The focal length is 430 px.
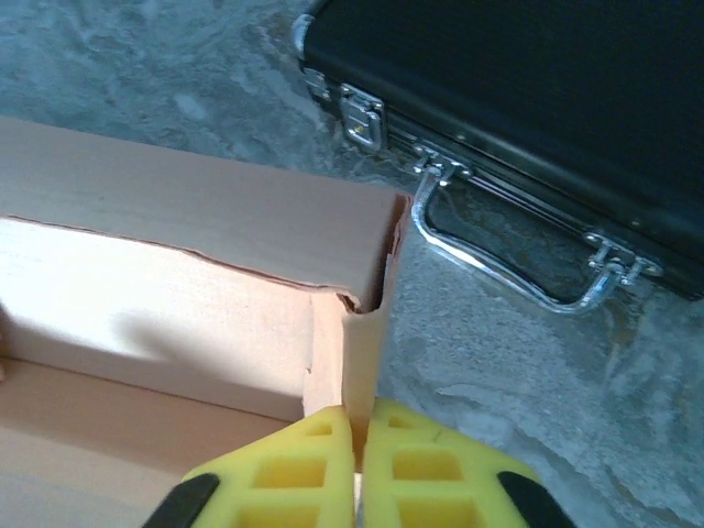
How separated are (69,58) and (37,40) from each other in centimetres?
4.1

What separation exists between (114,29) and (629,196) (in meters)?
0.374

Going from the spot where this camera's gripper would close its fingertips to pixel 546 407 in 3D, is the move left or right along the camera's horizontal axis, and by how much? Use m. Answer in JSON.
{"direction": "right", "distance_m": 0.091}

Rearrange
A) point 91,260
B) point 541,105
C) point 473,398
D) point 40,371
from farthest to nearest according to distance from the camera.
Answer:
1. point 473,398
2. point 541,105
3. point 40,371
4. point 91,260

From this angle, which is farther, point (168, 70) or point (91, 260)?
point (168, 70)

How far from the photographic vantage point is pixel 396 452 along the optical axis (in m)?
0.071

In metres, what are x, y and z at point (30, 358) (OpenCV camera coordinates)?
(-0.121, 0.035, 0.159)

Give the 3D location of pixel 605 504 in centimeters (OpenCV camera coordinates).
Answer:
(11.1, 10.6, 18.7)

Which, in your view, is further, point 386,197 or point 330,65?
point 330,65

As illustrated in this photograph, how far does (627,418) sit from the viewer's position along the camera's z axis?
196mm

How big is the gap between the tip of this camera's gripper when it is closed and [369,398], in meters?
0.015

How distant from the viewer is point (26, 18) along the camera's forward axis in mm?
353

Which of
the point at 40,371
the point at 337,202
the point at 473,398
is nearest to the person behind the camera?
the point at 337,202

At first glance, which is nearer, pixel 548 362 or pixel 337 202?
pixel 337 202

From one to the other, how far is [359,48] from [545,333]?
16.9 centimetres

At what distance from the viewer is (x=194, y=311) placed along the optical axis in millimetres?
124

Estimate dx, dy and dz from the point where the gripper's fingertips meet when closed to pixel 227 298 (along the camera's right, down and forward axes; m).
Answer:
(-0.035, -0.026, 0.022)

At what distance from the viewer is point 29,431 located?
0.474 feet

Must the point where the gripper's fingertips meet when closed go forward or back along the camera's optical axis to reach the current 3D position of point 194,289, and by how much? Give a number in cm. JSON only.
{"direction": "forward", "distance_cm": 2.3}

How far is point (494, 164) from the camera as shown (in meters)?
0.201

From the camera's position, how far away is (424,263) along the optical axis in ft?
0.771

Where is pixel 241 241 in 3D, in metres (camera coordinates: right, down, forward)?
(-0.023, -0.005, 0.088)

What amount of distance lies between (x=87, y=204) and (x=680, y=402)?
245 mm

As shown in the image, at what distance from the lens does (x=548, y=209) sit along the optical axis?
204 mm

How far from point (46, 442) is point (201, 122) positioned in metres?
0.215

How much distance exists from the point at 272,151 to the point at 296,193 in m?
0.191

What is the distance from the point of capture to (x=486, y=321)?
22.0 centimetres
